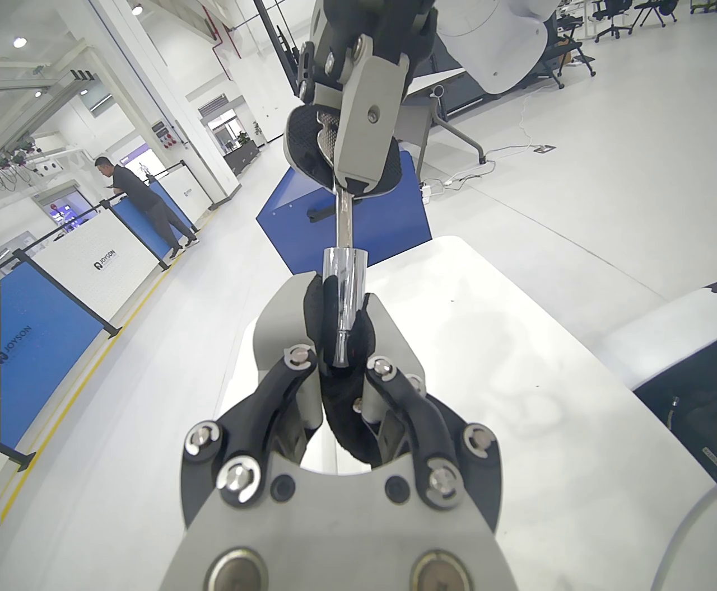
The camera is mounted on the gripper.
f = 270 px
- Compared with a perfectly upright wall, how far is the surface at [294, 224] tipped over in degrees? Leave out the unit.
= 5
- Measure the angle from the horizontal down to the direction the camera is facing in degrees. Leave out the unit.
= 35
